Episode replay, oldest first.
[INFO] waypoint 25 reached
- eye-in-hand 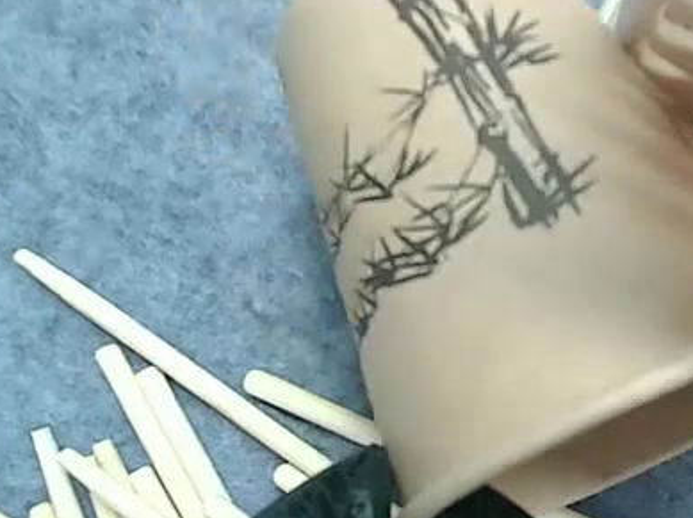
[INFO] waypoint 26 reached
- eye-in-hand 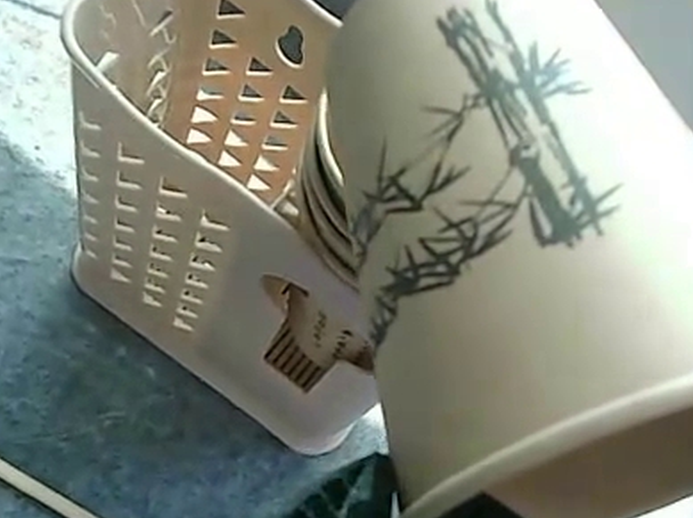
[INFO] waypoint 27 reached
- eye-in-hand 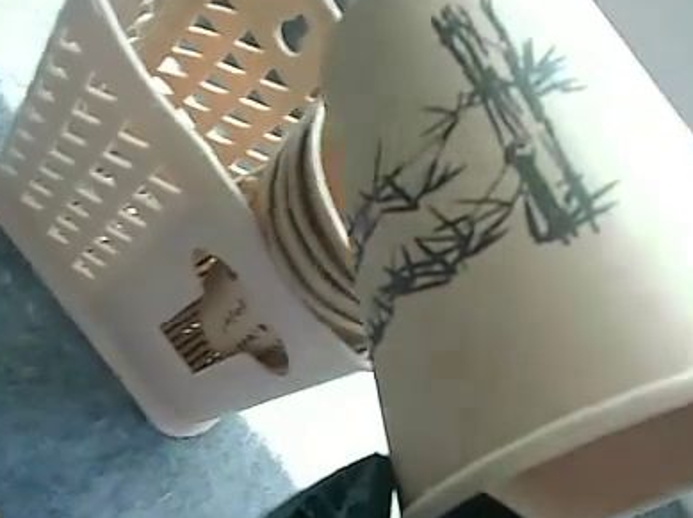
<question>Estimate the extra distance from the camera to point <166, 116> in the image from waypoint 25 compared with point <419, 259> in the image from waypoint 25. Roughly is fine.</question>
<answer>approximately 77 mm</answer>
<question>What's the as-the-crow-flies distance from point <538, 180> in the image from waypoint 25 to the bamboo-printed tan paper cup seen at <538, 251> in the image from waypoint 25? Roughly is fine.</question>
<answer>approximately 10 mm</answer>
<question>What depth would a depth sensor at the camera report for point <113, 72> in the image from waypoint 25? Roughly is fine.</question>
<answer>approximately 190 mm</answer>
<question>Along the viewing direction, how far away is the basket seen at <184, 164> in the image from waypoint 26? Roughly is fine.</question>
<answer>approximately 238 mm</answer>
